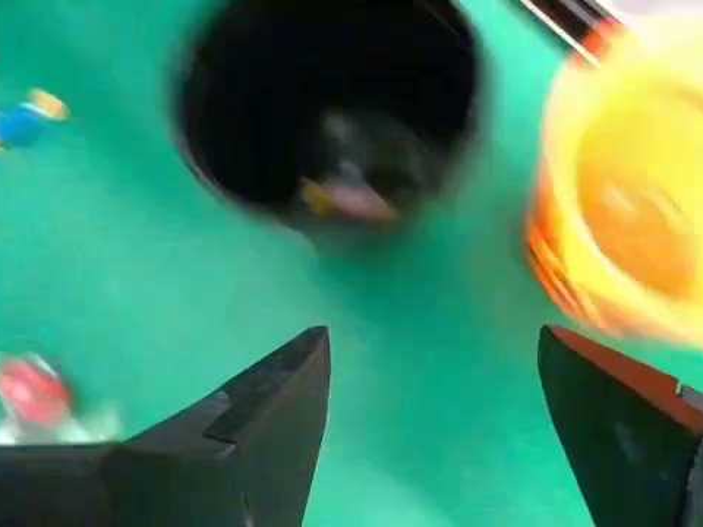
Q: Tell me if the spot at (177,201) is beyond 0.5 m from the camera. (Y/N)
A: N
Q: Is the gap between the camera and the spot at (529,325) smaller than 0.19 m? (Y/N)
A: N
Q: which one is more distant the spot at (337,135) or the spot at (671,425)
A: the spot at (337,135)
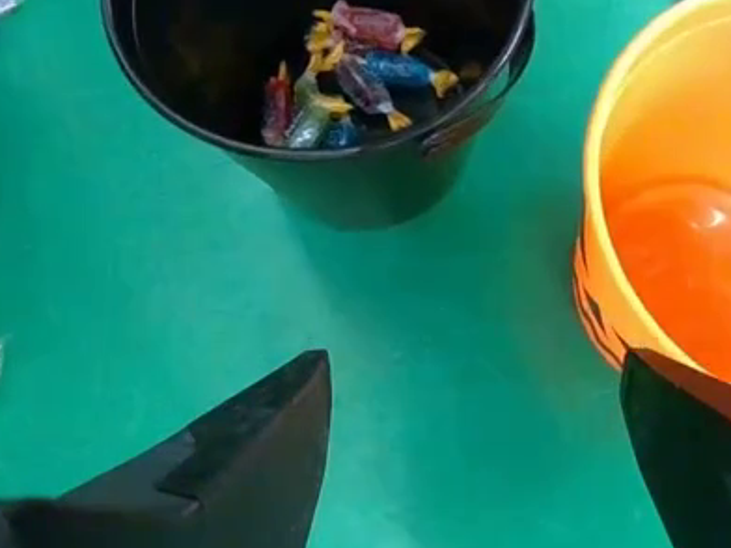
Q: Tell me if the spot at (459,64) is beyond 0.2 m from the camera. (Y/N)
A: Y
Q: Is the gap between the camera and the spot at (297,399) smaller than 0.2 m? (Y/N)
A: Y
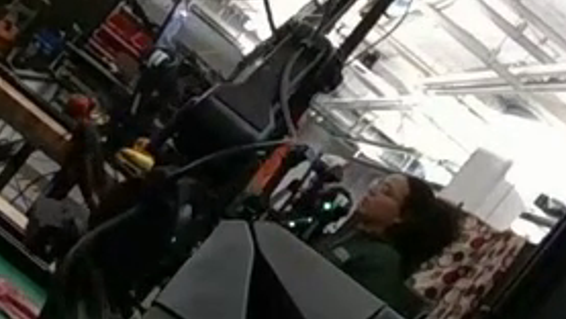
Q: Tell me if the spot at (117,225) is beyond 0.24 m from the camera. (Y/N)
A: Y
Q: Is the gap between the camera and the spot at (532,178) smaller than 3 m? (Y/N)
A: N
